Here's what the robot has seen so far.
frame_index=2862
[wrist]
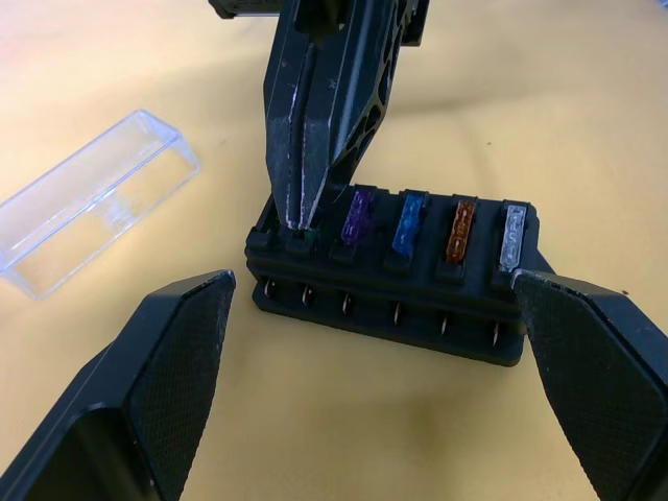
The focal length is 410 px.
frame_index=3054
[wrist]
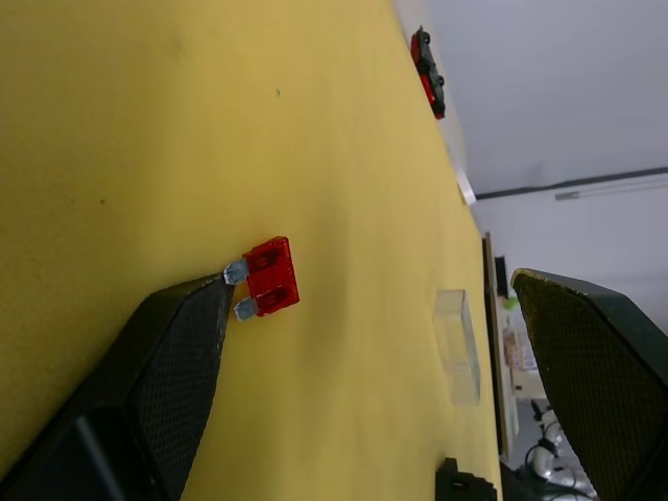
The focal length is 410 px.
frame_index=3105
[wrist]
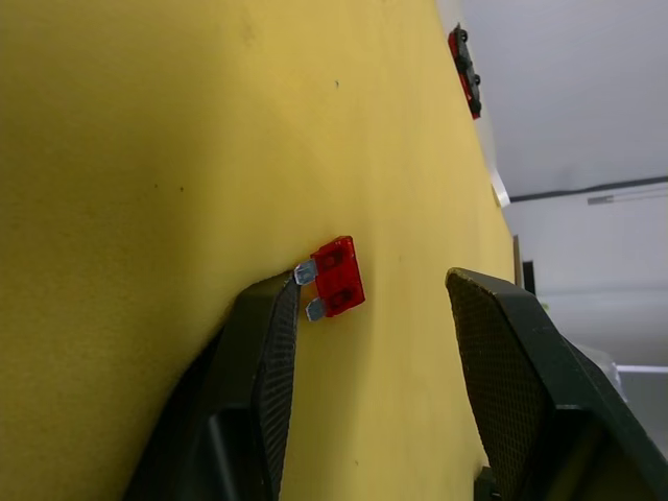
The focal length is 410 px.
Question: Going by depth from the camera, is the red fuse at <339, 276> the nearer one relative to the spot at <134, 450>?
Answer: no

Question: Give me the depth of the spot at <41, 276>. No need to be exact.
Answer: around 5 cm

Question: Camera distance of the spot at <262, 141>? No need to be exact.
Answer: around 9 cm

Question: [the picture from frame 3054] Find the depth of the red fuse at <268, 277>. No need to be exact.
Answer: around 10 cm

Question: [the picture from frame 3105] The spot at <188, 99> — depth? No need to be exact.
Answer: around 7 cm

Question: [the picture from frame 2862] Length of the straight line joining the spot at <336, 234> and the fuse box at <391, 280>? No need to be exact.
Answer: around 2 cm

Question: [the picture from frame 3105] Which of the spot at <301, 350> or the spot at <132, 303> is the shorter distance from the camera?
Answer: the spot at <132, 303>

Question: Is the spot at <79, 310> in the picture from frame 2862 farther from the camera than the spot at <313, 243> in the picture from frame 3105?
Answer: yes

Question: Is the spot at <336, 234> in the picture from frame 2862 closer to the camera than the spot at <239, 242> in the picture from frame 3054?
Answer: no

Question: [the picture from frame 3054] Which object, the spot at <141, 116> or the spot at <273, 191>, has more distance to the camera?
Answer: the spot at <273, 191>

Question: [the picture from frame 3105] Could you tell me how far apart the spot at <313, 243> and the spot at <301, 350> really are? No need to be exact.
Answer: around 3 cm

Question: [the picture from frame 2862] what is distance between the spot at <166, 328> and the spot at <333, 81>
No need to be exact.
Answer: around 7 cm

